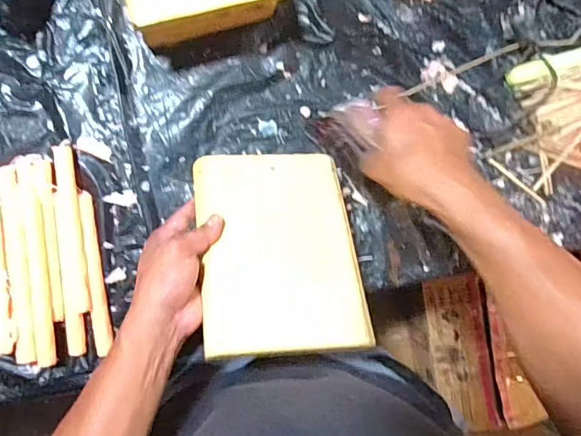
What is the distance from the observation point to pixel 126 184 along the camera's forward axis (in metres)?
0.546

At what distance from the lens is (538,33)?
620mm

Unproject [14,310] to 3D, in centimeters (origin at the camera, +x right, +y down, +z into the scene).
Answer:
(-31.6, 10.6, 50.0)

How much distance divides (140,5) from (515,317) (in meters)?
0.433

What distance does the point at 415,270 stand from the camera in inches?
24.07

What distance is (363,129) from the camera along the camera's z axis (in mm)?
498

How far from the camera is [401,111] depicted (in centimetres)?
45.6

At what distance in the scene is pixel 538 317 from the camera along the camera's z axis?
1.239 ft

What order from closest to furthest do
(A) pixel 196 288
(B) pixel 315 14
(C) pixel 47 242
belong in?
1. (A) pixel 196 288
2. (C) pixel 47 242
3. (B) pixel 315 14

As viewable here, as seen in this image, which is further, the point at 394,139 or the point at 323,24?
the point at 323,24

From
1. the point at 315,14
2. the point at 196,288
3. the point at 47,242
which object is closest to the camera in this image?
the point at 196,288

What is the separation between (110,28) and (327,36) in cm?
26.4

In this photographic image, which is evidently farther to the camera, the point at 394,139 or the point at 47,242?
the point at 47,242

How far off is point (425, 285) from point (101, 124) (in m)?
0.730

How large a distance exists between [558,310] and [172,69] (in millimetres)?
450

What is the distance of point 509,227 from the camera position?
395mm

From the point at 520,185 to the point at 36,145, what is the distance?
0.595 metres

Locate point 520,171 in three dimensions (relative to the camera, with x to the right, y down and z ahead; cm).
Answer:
(27.5, -6.0, 62.6)

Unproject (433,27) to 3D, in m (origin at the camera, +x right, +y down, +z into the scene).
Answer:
(0.170, -0.235, 0.598)

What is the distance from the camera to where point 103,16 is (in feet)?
1.725

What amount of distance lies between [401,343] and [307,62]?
0.756 meters

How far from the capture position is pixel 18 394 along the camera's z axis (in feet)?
1.780

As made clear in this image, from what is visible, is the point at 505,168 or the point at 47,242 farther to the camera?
the point at 505,168
